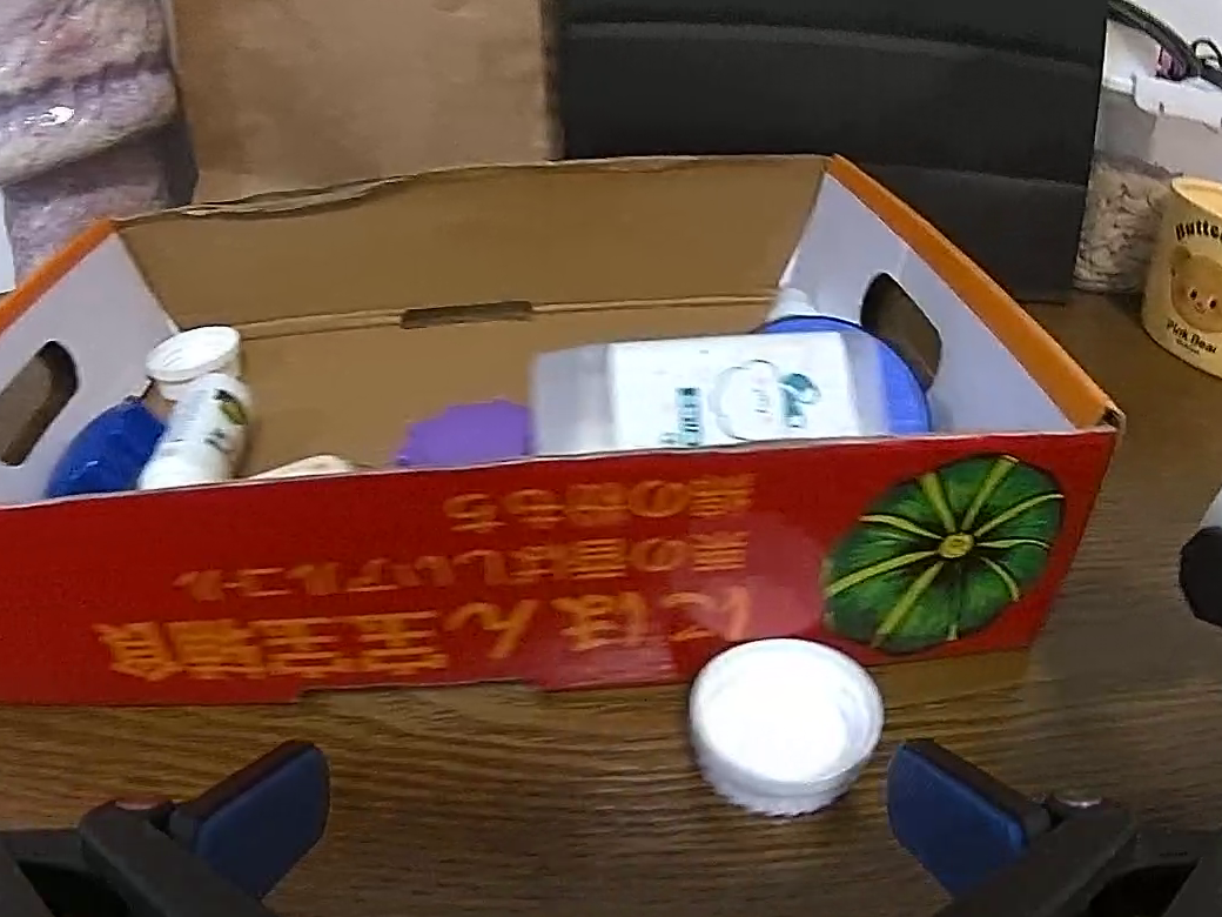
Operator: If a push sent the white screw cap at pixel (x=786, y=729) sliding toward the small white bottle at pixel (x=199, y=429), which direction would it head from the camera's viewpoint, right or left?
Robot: Left.
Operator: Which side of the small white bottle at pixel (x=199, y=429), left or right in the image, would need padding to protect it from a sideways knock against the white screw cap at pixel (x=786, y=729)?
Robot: Right.
